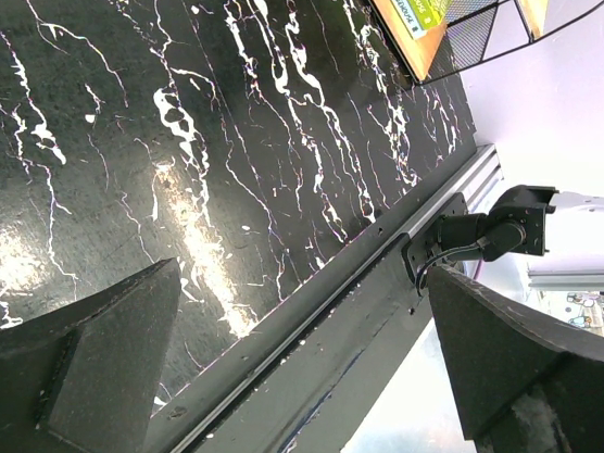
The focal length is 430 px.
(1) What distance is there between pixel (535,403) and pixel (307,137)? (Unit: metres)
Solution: I'd say 0.371 m.
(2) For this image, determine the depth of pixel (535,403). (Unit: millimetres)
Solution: Around 81 mm.
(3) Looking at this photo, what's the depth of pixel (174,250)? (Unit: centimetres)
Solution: Depth: 31.3 cm.
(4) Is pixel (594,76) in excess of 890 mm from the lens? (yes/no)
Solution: no
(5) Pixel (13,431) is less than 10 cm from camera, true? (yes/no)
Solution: yes
